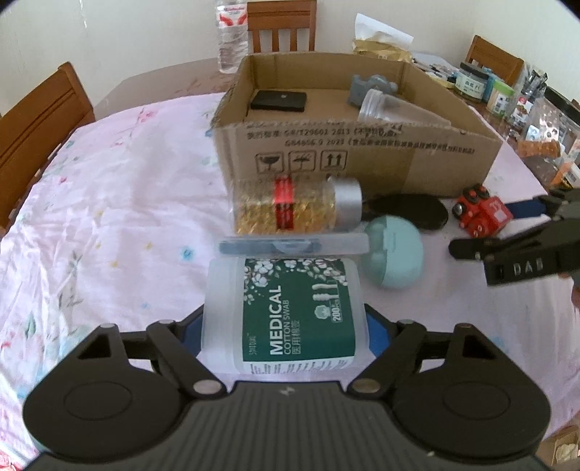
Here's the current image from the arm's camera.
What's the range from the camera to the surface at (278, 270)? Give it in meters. about 0.140 m
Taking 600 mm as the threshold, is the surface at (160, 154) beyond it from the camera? no
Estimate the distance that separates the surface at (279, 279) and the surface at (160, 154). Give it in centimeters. about 23.6 cm
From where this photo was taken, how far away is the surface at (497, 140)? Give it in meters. about 0.171 m
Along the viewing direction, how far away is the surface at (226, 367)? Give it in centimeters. about 11.5 cm
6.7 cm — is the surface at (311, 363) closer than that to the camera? no
